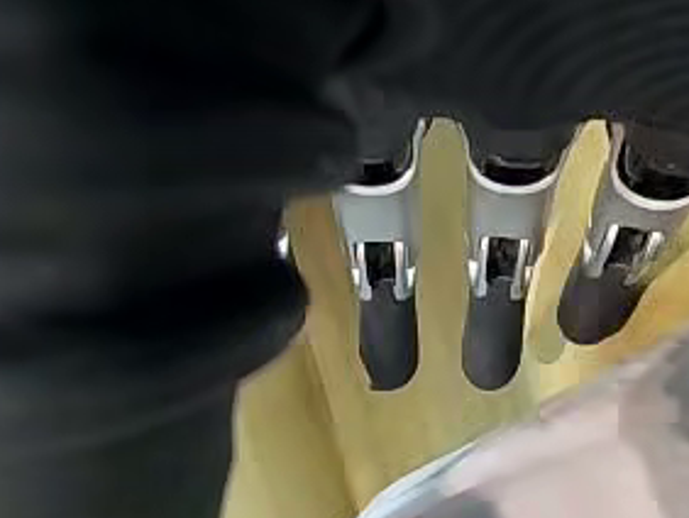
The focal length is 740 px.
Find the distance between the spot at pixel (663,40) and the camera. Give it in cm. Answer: 6.8
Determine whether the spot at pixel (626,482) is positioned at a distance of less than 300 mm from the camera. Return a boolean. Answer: True
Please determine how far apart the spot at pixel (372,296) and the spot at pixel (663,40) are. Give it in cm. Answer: 8.7
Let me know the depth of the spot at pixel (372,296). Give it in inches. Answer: 5.8
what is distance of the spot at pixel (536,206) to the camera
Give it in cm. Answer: 11.5
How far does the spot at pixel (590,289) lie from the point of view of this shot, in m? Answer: 0.134
